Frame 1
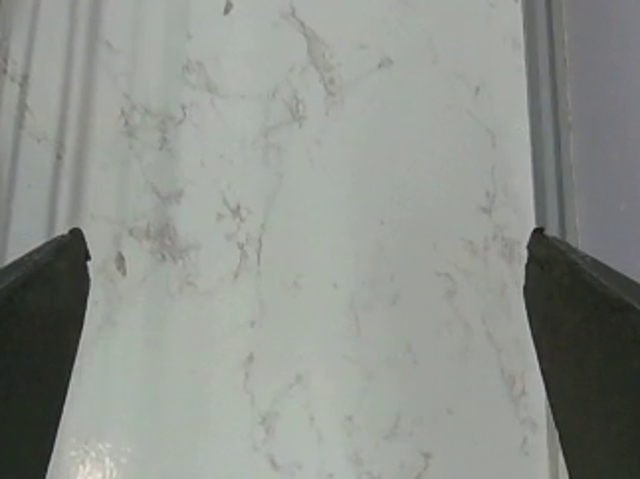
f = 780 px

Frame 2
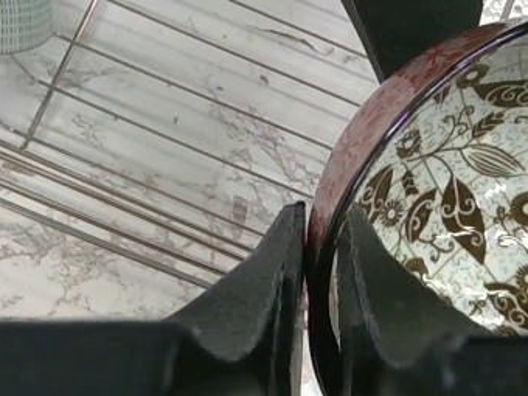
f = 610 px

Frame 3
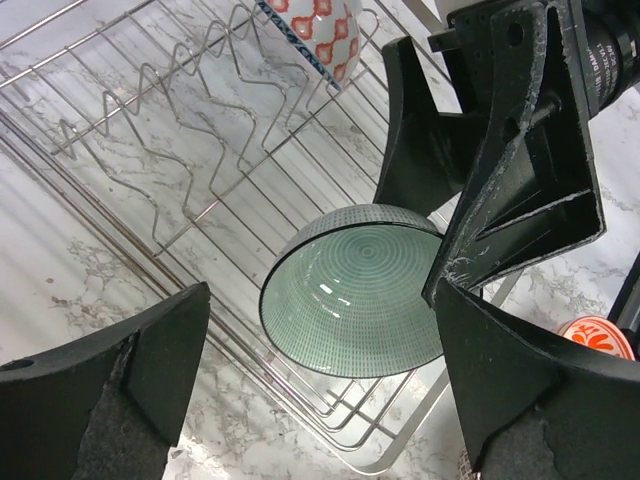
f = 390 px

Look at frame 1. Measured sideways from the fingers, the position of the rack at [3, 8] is 6.9 inches to the left.
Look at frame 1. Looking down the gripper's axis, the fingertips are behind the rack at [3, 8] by 10.6 inches.
